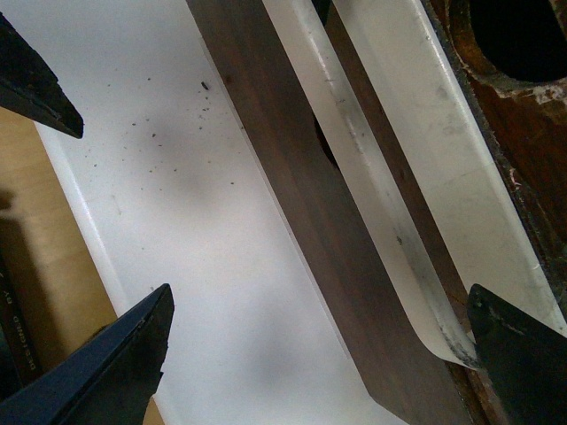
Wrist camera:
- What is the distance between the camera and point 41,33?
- Roughly 23.2 cm
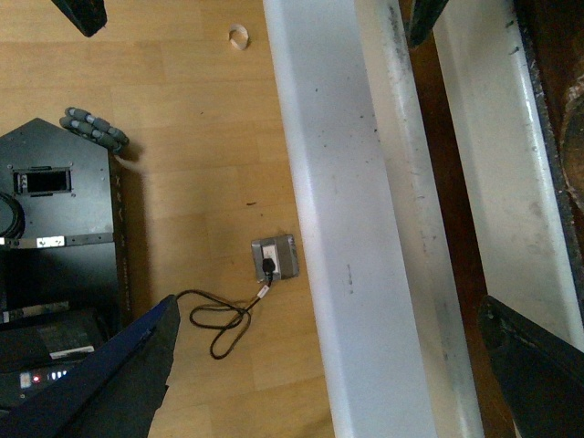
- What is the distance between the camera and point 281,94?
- Roughly 27.1 cm
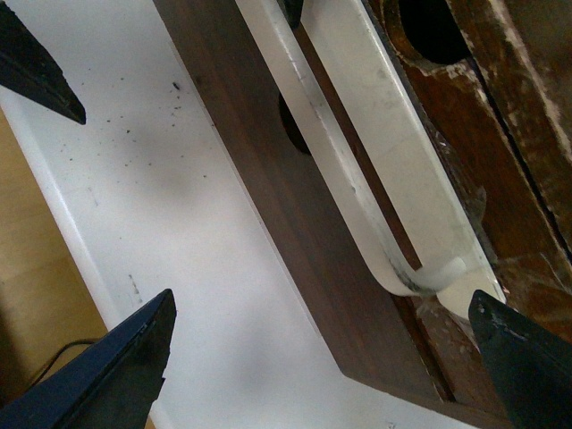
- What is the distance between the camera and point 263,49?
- Roughly 12.7 cm
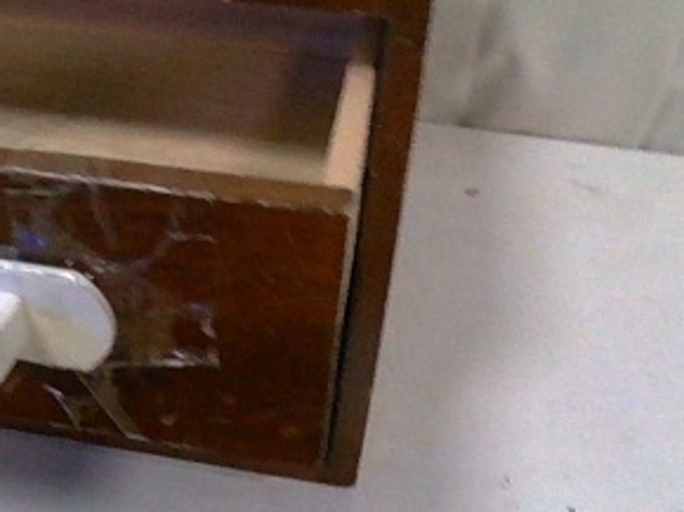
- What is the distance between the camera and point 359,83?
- Roughly 29.0 cm
